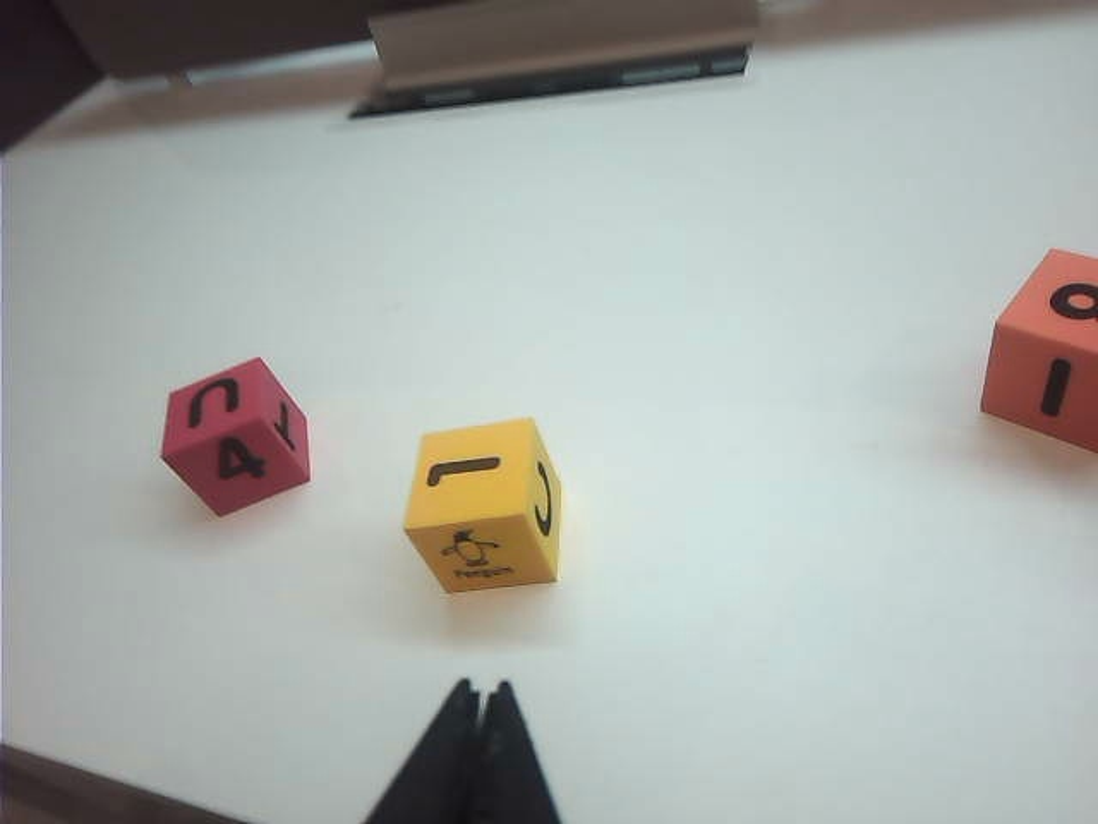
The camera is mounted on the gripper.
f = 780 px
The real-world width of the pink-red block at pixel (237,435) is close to 0.072 meters.
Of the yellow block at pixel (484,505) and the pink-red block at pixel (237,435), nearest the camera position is the yellow block.
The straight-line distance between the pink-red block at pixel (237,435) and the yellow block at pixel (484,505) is 0.150 meters.
